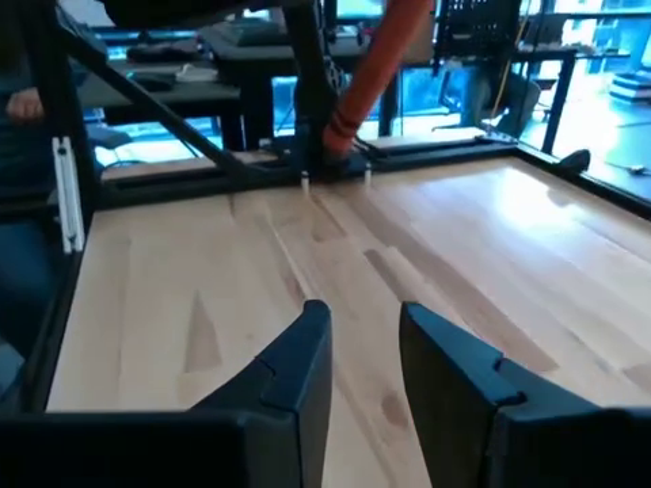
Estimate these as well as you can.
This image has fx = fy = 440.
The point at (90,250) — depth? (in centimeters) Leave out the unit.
53.4
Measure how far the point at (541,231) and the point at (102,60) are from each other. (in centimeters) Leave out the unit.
59.8
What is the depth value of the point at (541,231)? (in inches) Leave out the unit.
22.7
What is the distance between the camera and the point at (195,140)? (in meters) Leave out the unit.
0.622
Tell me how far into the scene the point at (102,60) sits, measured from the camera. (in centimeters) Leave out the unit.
54.2
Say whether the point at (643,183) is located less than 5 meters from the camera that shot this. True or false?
True.
